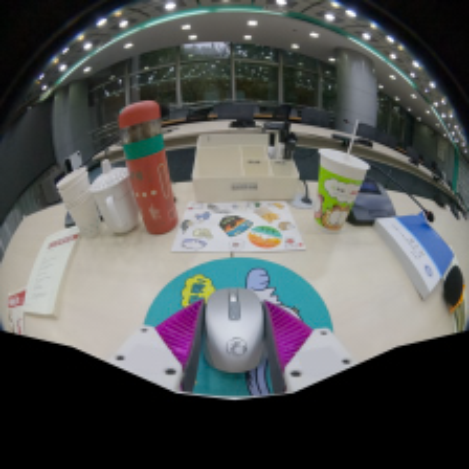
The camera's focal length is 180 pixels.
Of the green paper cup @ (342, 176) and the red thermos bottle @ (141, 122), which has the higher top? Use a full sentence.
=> Of the green paper cup @ (342, 176) and the red thermos bottle @ (141, 122), the red thermos bottle is taller.
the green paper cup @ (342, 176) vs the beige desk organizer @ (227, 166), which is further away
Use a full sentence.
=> Given the green paper cup @ (342, 176) and the beige desk organizer @ (227, 166), the farther one from the lens is the beige desk organizer.
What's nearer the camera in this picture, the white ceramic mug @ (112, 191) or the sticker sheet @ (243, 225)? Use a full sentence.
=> In this photo, of the white ceramic mug @ (112, 191) and the sticker sheet @ (243, 225), the one closer to the camera is the white ceramic mug.
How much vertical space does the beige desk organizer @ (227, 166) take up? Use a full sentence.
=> The beige desk organizer @ (227, 166) stands 11.1 cm high.
